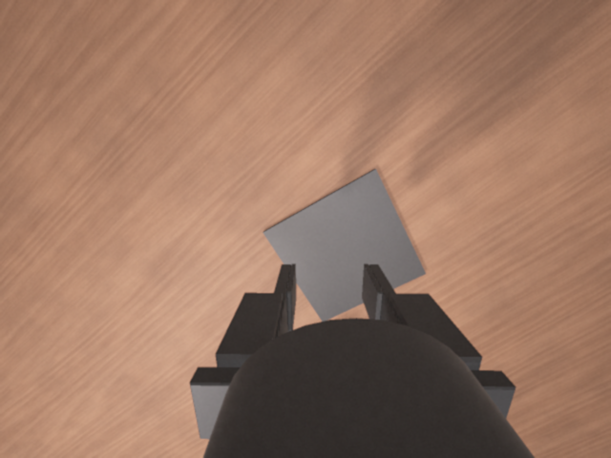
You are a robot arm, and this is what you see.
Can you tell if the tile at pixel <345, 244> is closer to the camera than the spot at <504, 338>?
yes
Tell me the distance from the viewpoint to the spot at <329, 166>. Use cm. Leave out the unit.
18.4
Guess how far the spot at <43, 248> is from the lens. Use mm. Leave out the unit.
207
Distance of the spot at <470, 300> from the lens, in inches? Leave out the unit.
8.6
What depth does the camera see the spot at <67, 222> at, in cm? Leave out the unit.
20.0
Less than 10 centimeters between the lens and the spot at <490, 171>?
no
